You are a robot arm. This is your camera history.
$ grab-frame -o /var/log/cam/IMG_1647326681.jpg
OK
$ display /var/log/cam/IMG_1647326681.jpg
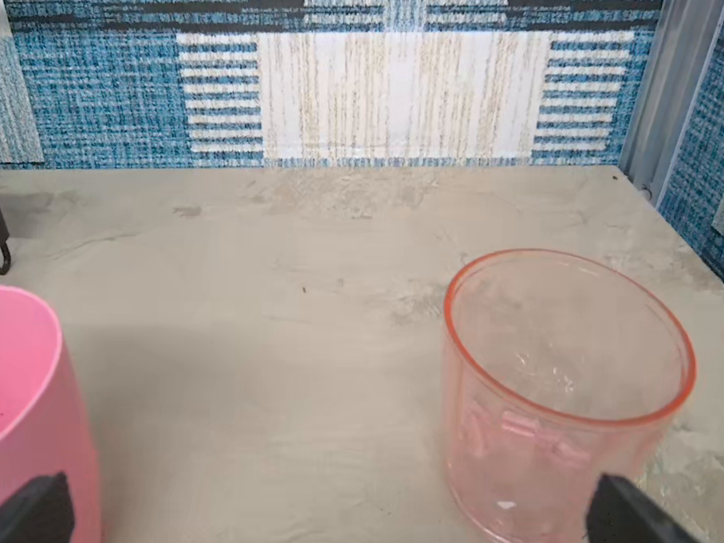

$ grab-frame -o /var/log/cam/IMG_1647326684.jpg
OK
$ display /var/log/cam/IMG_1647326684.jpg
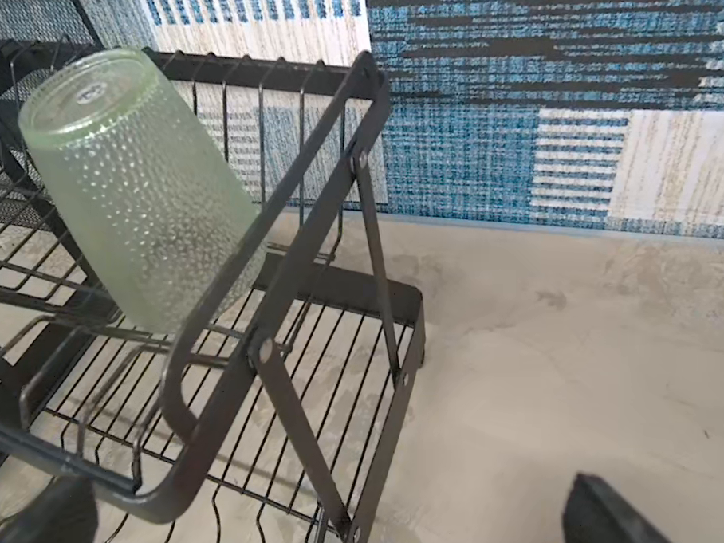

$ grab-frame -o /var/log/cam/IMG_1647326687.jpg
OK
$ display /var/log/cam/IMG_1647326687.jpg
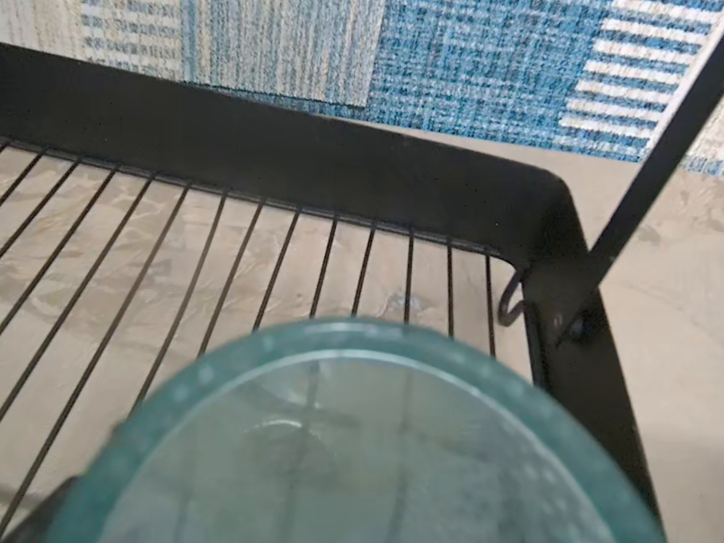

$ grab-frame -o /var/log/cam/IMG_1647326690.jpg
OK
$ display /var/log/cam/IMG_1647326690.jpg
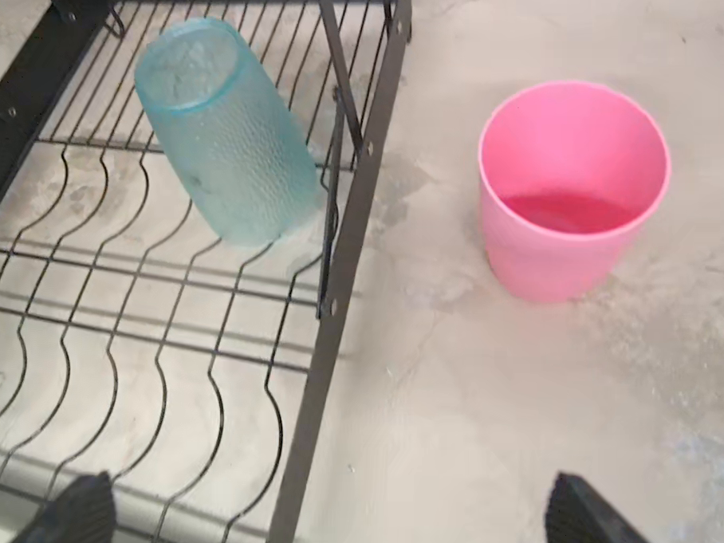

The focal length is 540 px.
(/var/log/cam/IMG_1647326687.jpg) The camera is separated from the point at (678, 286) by 299 mm.
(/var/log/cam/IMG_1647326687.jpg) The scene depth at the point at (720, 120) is 391 mm.
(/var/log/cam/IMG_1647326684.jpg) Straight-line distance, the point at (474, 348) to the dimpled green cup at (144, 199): 313 mm.
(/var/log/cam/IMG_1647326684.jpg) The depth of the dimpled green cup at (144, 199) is 197 mm.
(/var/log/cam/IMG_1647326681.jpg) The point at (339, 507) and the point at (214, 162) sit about 349 mm from each other.
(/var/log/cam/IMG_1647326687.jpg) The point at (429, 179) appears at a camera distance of 230 mm.
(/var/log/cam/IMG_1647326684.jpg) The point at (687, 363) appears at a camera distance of 419 mm.
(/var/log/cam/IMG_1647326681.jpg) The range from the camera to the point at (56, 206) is 413 mm.
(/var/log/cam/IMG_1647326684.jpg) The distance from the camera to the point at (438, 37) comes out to 429 mm.
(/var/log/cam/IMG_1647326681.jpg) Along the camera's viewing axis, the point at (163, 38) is 438 mm out.
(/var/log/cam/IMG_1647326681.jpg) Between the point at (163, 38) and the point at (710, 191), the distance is 470 mm.
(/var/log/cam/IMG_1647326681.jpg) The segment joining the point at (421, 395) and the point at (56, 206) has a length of 320 mm.
